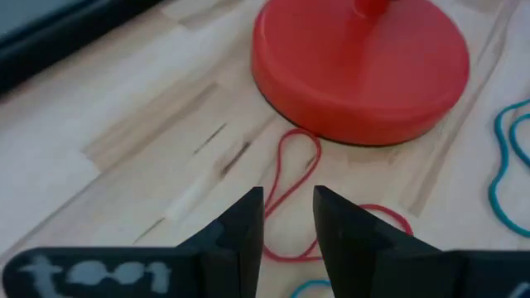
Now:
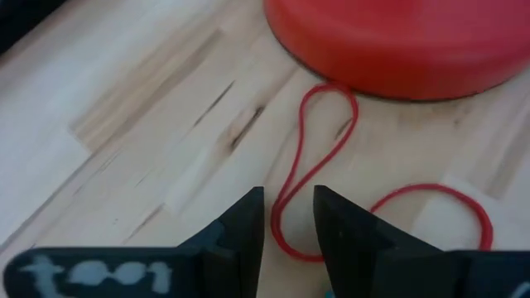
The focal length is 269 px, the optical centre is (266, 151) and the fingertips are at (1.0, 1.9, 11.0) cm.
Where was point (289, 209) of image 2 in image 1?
[269, 221]
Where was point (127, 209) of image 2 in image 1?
[132, 219]
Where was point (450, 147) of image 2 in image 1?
[386, 179]
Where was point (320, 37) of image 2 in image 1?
[294, 97]
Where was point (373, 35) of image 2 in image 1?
[331, 98]
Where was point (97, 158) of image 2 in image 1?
[105, 177]
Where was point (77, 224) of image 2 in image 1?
[86, 231]
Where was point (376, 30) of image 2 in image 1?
[332, 95]
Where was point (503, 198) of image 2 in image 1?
[420, 216]
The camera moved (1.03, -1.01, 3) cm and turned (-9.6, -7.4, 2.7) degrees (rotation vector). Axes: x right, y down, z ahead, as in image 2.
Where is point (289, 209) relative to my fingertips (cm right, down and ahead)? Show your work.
In image 1: (269, 221)
Lens distortion: small
Corrected for the turn = (269, 221) rotated by (9.6, 7.4, -2.7) degrees = (306, 174)
Disparity in y = 174 - 209 = -35 px
Pixels from centre = 174 - 151 = 23 px
Depth = (focal length * move down - pixels from centre * move ahead) / disparity = (269 * (-1.01) - 23 * 3) / (-35) = (-271.69 - 69) / (-35) = -340.69 / (-35) = 9.7 cm
Right of the camera = (x - centre x) * depth / focal length = (289 - 266) * 9.7 / 269 = 0.8 cm
Down from the camera = (y - centre y) * depth / focal length = (209 - 151) * 9.7 / 269 = 2.1 cm
Offset = (right, down, depth) - fingertips = (0.8, 2.1, 9.7) - (1.0, 1.9, 11.0) = (-0.2, 0.2, -1.3) cm
Would closing now pinch that exact spot? yes
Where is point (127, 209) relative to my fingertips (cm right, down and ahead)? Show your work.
In image 1: (132, 219)
Lens distortion: small
Corrected for the turn = (132, 219) rotated by (9.6, 7.4, -2.7) degrees = (178, 175)
Disparity in x = 178 - 127 = 51 px
Pixels from centre = 178 - 266 = -88 px
Depth = (focal length * move right - pixels from centre * move ahead) / disparity = (269 * 1.03 - (-88) * 3) / 51 = (277.07 - (-264)) / 51 = 541.07 / 51 = 10.6 cm
Right of the camera = (x - centre x) * depth / focal length = (127 - 266) * 10.6 / 269 = -5.5 cm
Down from the camera = (y - centre y) * depth / focal length = (209 - 151) * 10.6 / 269 = 2.3 cm
Offset = (right, down, depth) - fingertips = (-5.5, 2.3, 10.6) - (1.0, 1.9, 11.0) = (-6.5, 0.4, -0.4) cm
Would closing now pinch that exact spot? no
